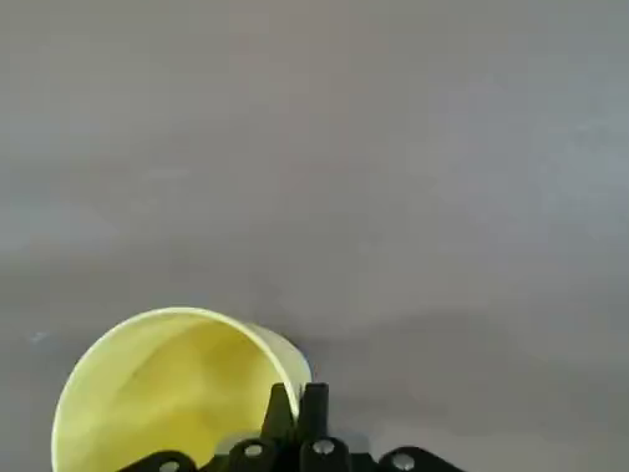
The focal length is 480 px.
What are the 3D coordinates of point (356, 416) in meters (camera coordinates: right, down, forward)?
(0.028, 0.120, 0.319)

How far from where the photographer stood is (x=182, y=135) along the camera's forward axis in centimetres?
34.5

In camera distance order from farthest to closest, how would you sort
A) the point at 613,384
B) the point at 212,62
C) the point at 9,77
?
the point at 9,77, the point at 212,62, the point at 613,384

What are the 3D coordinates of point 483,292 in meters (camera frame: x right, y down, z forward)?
(0.110, 0.037, 0.310)

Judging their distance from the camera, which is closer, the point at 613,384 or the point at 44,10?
the point at 613,384

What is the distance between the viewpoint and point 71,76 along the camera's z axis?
35.9 centimetres

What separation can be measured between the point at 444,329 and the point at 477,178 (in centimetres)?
10.2

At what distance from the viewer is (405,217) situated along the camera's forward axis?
0.319 metres

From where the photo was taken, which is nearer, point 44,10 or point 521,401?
point 521,401

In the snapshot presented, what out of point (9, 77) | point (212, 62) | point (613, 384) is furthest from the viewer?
point (9, 77)

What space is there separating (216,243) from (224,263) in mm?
15

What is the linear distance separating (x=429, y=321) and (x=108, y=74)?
28.8 centimetres

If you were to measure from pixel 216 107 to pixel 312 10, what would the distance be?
3.74 inches

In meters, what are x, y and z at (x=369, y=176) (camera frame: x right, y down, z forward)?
(0.037, -0.040, 0.324)

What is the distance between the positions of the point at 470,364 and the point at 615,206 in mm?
138

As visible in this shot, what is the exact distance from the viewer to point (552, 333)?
30.3cm

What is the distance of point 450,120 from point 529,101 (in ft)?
0.173

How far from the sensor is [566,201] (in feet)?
1.001

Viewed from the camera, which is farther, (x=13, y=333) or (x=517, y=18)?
(x=13, y=333)

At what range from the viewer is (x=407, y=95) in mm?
322

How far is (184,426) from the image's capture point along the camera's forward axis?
0.633 feet

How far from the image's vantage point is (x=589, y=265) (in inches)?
11.87

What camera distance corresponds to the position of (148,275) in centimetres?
34.5
